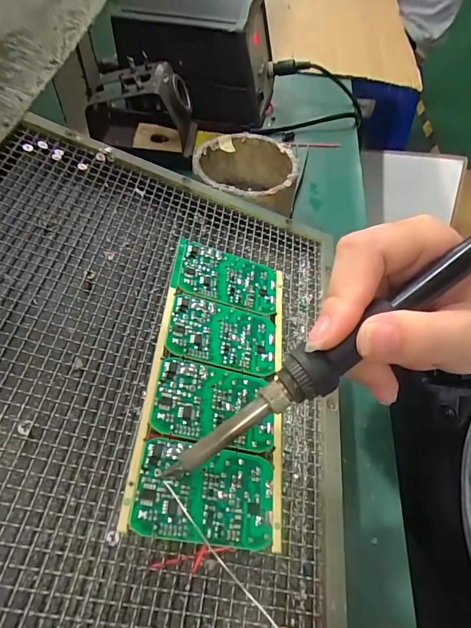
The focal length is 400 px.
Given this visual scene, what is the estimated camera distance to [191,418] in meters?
0.18

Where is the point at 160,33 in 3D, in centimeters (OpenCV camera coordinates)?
(-7.5, -28.1, 40.0)

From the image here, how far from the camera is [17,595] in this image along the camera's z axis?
146 mm

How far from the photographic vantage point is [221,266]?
0.24 m

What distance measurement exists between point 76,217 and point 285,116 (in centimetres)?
35.1

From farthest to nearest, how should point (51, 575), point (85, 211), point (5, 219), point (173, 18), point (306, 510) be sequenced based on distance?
1. point (173, 18)
2. point (85, 211)
3. point (5, 219)
4. point (306, 510)
5. point (51, 575)

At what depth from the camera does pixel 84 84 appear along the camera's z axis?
1.331ft

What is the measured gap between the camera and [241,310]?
0.23 metres

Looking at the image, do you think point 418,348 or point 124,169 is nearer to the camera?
point 418,348

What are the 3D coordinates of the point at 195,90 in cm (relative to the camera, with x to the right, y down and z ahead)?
(-4.5, -24.6, 43.9)

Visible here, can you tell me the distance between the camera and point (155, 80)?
0.37 metres

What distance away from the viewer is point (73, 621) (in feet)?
0.48

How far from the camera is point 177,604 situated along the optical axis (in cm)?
16.2

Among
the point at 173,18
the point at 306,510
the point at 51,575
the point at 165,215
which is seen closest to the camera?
the point at 51,575

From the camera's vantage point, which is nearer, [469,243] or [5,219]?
[469,243]

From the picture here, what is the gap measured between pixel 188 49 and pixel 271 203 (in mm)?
217

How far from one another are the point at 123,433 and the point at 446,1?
1.32m

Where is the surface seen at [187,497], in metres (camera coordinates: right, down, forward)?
(-0.020, 0.076, 0.165)

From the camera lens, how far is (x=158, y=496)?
16.1cm

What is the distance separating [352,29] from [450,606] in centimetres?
94.7

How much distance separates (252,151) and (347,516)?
11.99 inches

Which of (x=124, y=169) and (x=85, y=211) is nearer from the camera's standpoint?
(x=85, y=211)

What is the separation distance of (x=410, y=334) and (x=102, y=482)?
0.475 ft
